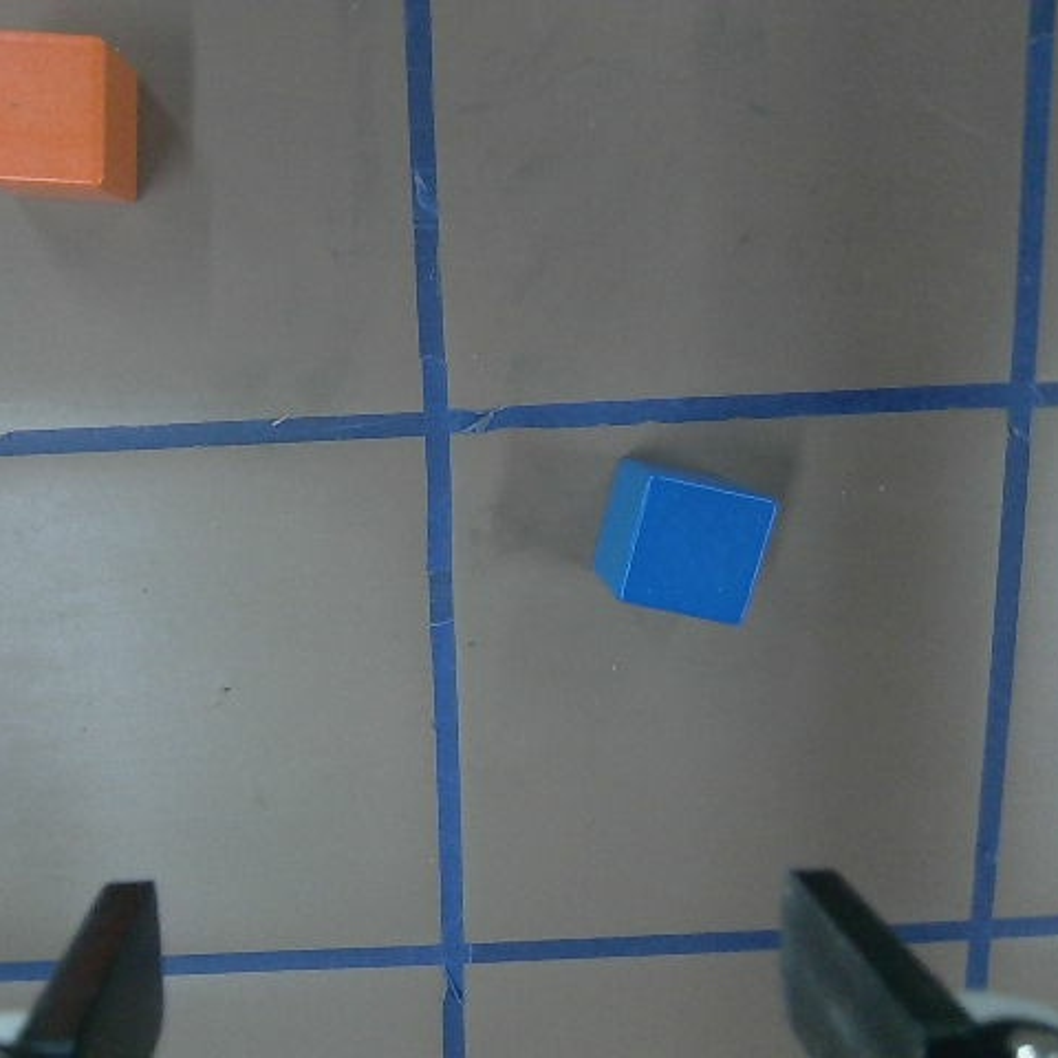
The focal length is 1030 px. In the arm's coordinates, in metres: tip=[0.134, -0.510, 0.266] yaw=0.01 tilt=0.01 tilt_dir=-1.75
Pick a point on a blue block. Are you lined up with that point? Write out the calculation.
Blue block: pixel (684, 538)
Spot straight below the gripper: (419, 588)
Offset right in the picture ≈ 0.096 m
Offset up in the picture ≈ 0.026 m
Picture right, in the arm's axes = (cos(yaw), sin(yaw)) = (cos(0.01), sin(0.01)) = (1.000, 0.010)
Picture up, in the arm's axes = (-sin(yaw), cos(yaw)) = (-0.010, 1.000)
Move = offset right × picture right + offset up × picture up = 0.096 × (1.000, 0.010) + 0.026 × (-0.010, 1.000) = (0.096, 0.027) m
Target = tip + move = (0.134, -0.510) + (0.096, 0.027) = (0.230, -0.483) m
Distance to move = √(0.096² + 0.027²) = 0.100 m
Lined up (within 0.02 m)? 0.100 ≥ 0.02, so no
